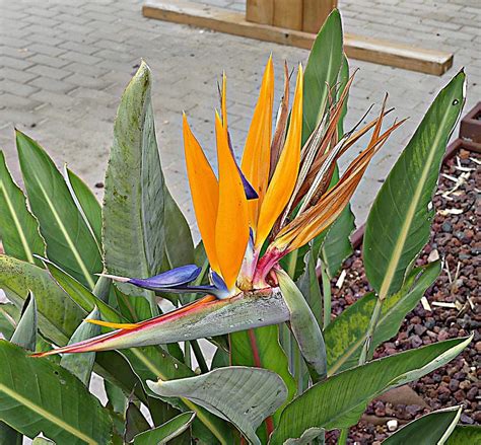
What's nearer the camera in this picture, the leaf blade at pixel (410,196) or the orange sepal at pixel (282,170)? the orange sepal
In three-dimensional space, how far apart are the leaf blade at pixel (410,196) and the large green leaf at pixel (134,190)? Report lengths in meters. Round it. 0.28 meters
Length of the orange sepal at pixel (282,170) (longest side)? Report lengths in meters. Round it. 0.12 meters
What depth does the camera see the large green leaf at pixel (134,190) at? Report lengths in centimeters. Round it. 95 centimeters
